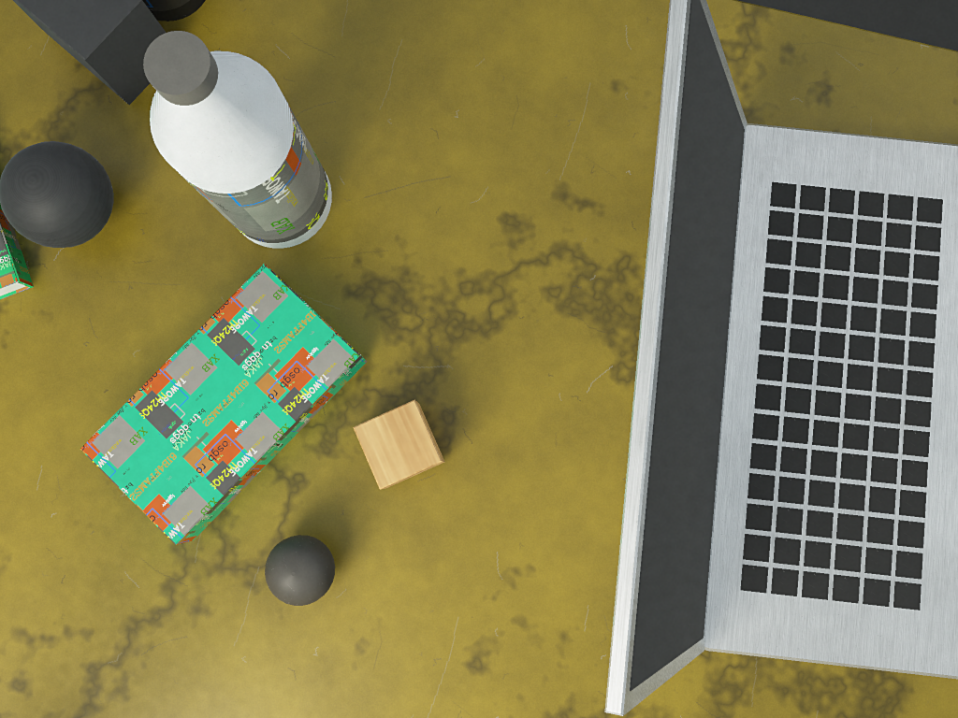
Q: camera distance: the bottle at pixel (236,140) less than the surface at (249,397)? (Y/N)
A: Y
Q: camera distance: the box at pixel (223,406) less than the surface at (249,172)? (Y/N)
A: N
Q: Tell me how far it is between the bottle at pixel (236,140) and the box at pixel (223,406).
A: Around 18.4 cm, point to point.
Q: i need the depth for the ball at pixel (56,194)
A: About 58.0 cm.
